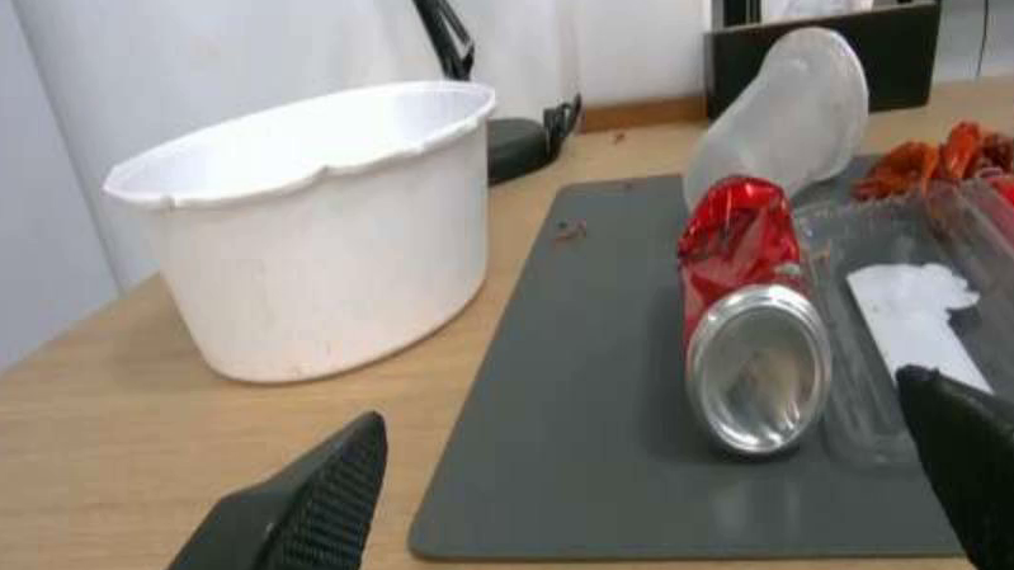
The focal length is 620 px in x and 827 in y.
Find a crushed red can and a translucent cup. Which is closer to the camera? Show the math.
Crushed red can: pixel (754, 312), depth ≈ 22.9 cm
Translucent cup: pixel (778, 112), depth ≈ 43.7 cm
Depths: 22.9 < 43.7
Closer to the camera: crushed red can
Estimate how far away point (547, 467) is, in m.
0.265
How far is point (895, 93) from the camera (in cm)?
65.5
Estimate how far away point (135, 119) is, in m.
0.872
